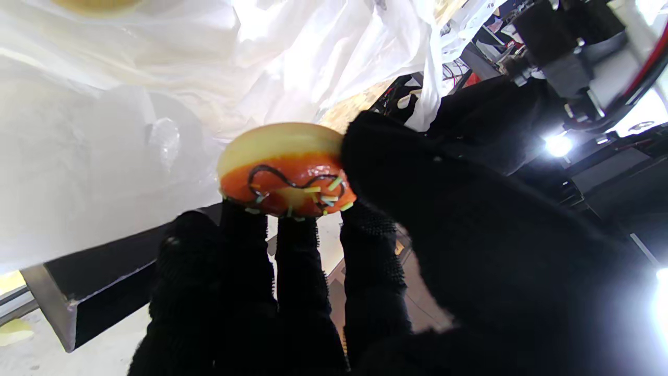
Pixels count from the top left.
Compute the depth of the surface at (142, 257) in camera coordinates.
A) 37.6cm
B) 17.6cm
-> B
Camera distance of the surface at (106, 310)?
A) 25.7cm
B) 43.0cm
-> A
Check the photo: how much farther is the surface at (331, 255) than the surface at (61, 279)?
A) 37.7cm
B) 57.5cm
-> B
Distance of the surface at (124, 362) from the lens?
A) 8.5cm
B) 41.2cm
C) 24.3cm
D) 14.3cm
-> B
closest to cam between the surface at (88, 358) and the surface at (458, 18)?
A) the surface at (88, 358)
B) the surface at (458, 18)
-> A
